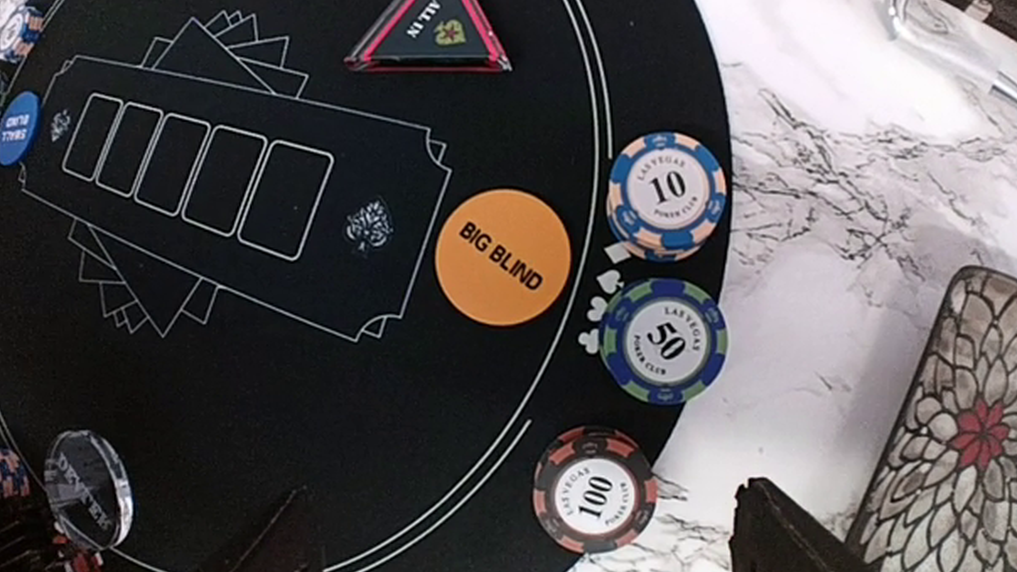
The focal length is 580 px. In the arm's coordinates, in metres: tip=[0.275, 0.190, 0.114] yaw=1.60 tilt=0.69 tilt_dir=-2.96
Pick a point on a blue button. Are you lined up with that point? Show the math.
Blue button: at (21, 122)
Going straight down, the gripper lands at: (559, 452)
Error right in the image ≈ -0.324 m
Error up in the image ≈ 0.155 m
Image right, in the arm's axes = (cos(yaw), sin(yaw)) = (cos(1.60), sin(1.60)) = (-0.029, 1.000)
Image up, in the arm's axes = (-sin(yaw), cos(yaw)) = (-1.000, -0.029)
Move = error right × image right + error up × image up = -0.324 × (-0.029, 1.000) + 0.155 × (-1.000, -0.029) = (-0.146, -0.328) m
Target = tip + move = (0.275, 0.190) + (-0.146, -0.328) = (0.129, -0.138) m
Distance to move = √((-0.146)² + (-0.328)²) = 0.359 m
Lined up (within 0.02 m)? 0.359 ≥ 0.02, so no
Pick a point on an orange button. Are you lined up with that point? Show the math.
Orange button: at (505, 242)
Going straight down, the gripper lands at: (559, 452)
Error right in the image ≈ -0.020 m
Error up in the image ≈ 0.072 m
Image right, in the arm's axes = (cos(yaw), sin(yaw)) = (cos(1.60), sin(1.60)) = (-0.029, 1.000)
Image up, in the arm's axes = (-sin(yaw), cos(yaw)) = (-1.000, -0.029)
Move = error right × image right + error up × image up = -0.020 × (-0.029, 1.000) + 0.072 × (-1.000, -0.029) = (-0.071, -0.022) m
Target = tip + move = (0.275, 0.190) + (-0.071, -0.022) = (0.204, 0.168) m
Distance to move = √((-0.071)² + (-0.022)²) = 0.074 m
Lined up (within 0.02 m)? 0.074 ≥ 0.02, so no
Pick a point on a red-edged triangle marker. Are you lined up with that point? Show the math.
Red-edged triangle marker: at (432, 29)
Going straight down, the gripper lands at: (559, 452)
Error right in the image ≈ -0.049 m
Error up in the image ≈ 0.162 m
Image right, in the arm's axes = (cos(yaw), sin(yaw)) = (cos(1.60), sin(1.60)) = (-0.029, 1.000)
Image up, in the arm's axes = (-sin(yaw), cos(yaw)) = (-1.000, -0.029)
Move = error right × image right + error up × image up = -0.049 × (-0.029, 1.000) + 0.162 × (-1.000, -0.029) = (-0.161, -0.054) m
Target = tip + move = (0.275, 0.190) + (-0.161, -0.054) = (0.114, 0.136) m
Distance to move = √((-0.161)² + (-0.054)²) = 0.170 m
Lined up (within 0.02 m)? 0.170 ≥ 0.02, so no
